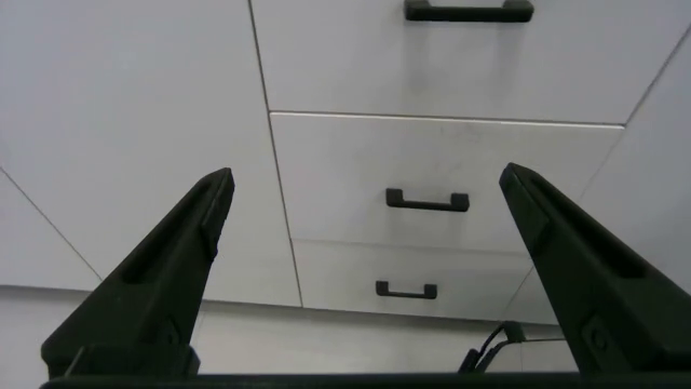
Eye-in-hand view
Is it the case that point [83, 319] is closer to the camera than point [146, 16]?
Yes.
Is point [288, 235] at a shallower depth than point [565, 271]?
No.
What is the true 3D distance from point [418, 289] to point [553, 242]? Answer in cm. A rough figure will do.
49
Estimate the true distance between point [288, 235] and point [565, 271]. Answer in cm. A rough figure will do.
43
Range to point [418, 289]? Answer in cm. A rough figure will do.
57
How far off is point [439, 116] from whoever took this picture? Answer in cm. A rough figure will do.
36
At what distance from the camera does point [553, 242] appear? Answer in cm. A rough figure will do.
10
